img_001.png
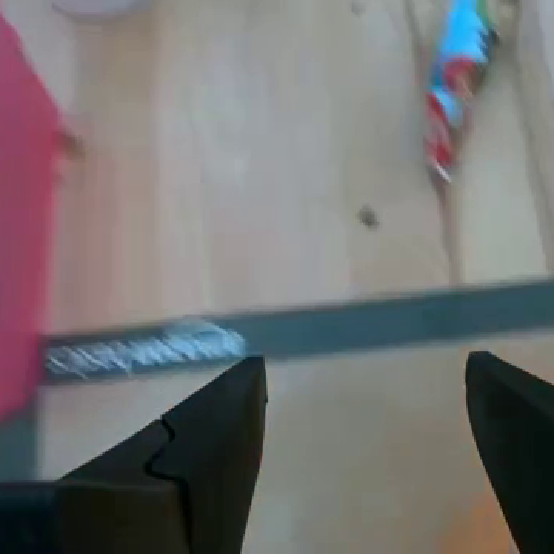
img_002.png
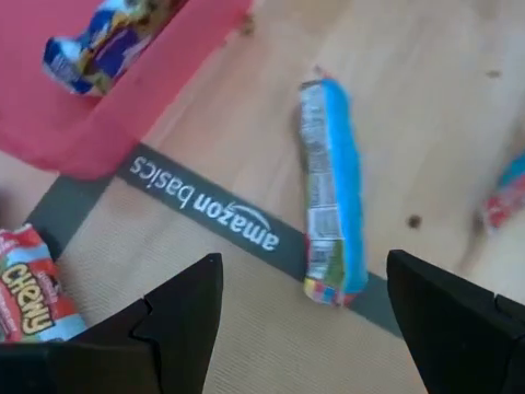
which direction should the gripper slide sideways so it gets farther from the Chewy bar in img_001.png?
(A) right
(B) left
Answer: (B) left
